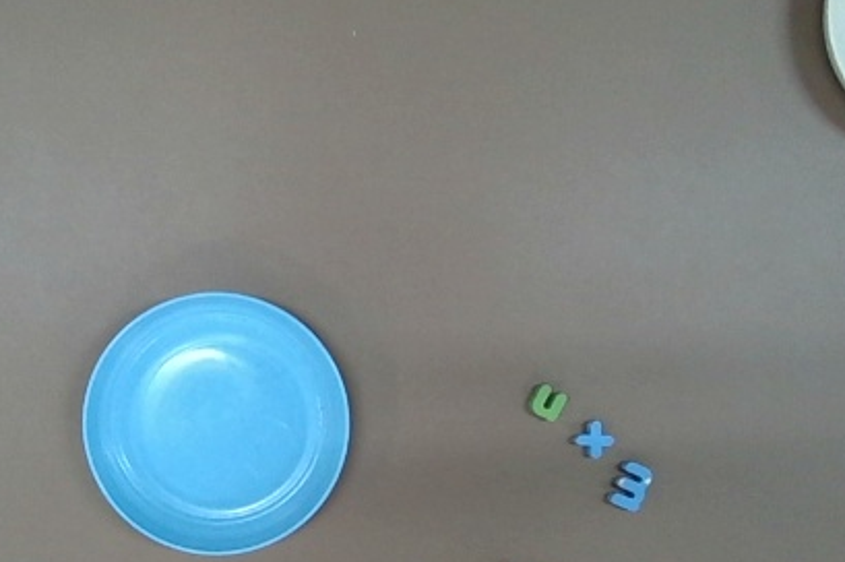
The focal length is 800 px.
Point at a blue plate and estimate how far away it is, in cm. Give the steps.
Pixel: (217, 397)
Edge pixels: (83, 424), (348, 424)
Size in the image = 348 - 83 = 265 px
Actual size: about 19.8 cm
Depth = focal length * actual size / size in the image = 800 * 19.8 / 265 = 59.8 cm
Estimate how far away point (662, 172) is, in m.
0.619
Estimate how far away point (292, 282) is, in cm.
61.7
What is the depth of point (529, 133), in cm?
61.3
